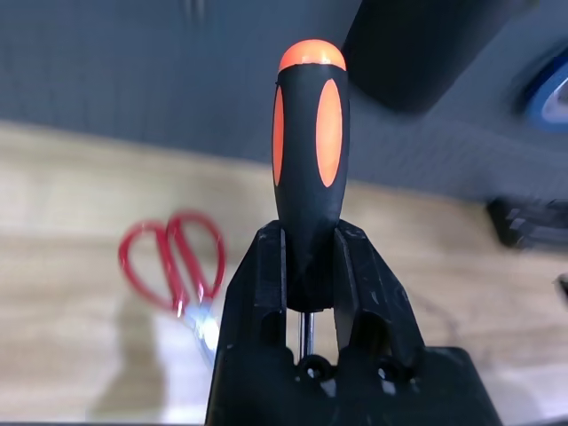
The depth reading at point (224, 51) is 26.0 centimetres.
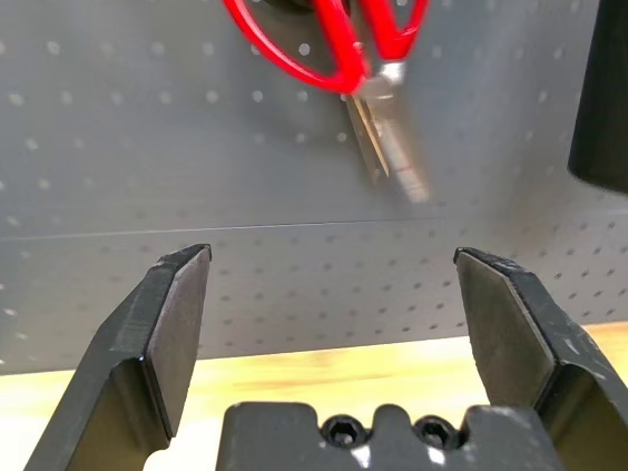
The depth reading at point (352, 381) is 33.6 centimetres.
